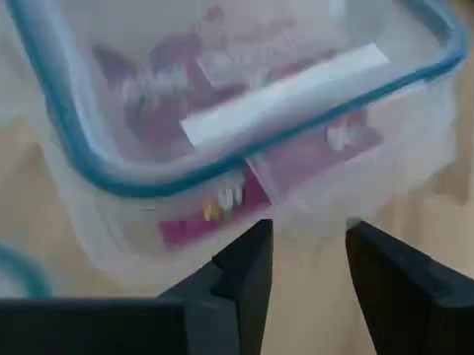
Report the distance the lid at (x=3, y=276) lies ahead of the fingertips along the gripper's heading.
2.2 cm.
How far left or right should I steer the arm to line up with the lid at (x=3, y=276)?
[A] 13.7 cm to the left [B] 13.7 cm to the right
[A] 13.7 cm to the left
In the picture from the camera on the wrist, what's the up/down difference between the lid at (x=3, y=276) and the gripper's direction line?
[A] 3.4 cm up [B] 3.4 cm down
[B] 3.4 cm down
